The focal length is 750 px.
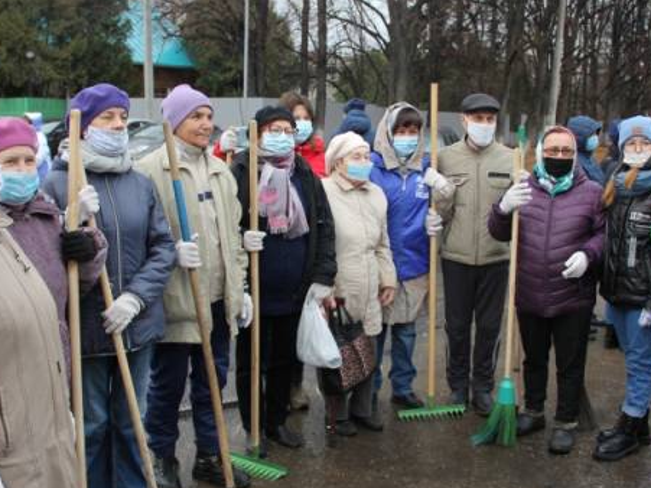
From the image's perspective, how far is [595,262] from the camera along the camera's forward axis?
165 inches

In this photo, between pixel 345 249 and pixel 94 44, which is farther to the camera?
pixel 94 44

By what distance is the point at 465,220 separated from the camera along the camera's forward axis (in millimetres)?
4732

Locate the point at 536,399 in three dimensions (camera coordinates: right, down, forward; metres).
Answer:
(1.30, 0.95, 4.57)

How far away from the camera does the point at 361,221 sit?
4.46 m

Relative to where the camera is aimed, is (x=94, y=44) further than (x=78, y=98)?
Yes

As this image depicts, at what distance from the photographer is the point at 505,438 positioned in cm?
435

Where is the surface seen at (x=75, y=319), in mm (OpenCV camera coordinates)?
(-944, 286, 2864)

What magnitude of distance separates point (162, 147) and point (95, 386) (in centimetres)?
120

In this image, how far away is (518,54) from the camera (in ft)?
81.6

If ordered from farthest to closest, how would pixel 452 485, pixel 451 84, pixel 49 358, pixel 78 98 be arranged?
pixel 451 84
pixel 452 485
pixel 78 98
pixel 49 358

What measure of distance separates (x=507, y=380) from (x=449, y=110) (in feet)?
95.1

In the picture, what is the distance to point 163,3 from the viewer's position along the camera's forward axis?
28.2m

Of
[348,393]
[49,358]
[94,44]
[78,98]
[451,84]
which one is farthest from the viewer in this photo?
[94,44]

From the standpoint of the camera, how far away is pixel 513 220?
14.2 ft

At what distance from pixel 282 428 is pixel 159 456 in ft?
2.82

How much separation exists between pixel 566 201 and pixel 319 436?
2033mm

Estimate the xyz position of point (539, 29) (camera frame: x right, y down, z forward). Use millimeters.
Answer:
(7266, -7289, 25134)

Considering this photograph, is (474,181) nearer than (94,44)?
Yes

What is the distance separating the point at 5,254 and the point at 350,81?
26.4 meters

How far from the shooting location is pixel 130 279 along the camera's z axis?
3.27 meters

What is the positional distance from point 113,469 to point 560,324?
2565 millimetres

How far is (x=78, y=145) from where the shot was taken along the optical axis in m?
2.88
